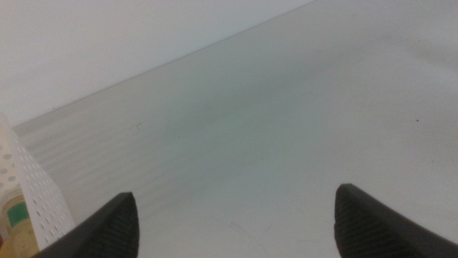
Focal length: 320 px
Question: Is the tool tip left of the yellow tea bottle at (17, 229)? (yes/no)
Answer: no

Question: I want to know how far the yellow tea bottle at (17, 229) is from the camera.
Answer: 34.3 cm

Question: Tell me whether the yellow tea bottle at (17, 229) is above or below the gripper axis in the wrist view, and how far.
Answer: down by 15.0 cm

